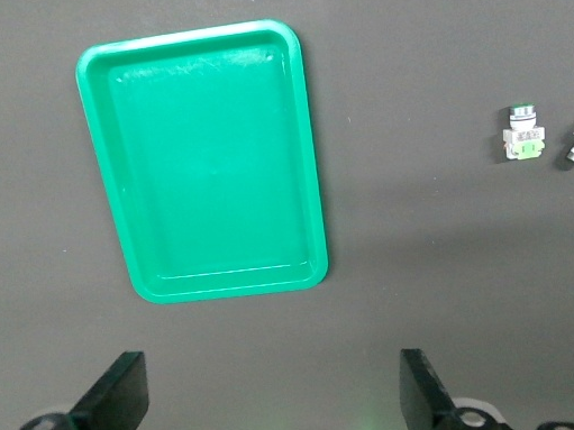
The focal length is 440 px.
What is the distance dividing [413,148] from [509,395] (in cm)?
40.7

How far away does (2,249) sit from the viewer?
619 millimetres

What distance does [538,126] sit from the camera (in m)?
0.519

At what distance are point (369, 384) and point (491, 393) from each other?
0.604ft

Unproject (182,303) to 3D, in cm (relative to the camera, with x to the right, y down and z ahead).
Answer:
(-14.9, 12.7, 62.7)

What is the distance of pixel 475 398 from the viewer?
2.107ft

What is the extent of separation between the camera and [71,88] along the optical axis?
54.5cm

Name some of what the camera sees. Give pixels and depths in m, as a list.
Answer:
- green tray (203, 158): 0.559 m

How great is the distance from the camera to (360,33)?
503mm

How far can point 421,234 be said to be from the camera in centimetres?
57.0

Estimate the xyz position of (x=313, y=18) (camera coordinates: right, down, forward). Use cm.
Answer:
(3.1, -22.8, 50.2)

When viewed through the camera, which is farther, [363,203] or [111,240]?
[111,240]

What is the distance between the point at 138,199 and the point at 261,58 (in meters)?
0.241

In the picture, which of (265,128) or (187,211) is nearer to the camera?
(265,128)

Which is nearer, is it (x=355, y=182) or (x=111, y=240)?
(x=355, y=182)

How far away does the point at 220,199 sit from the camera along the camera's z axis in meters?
0.574

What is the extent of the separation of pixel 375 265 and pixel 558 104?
300 millimetres

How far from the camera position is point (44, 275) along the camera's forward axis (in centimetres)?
62.7
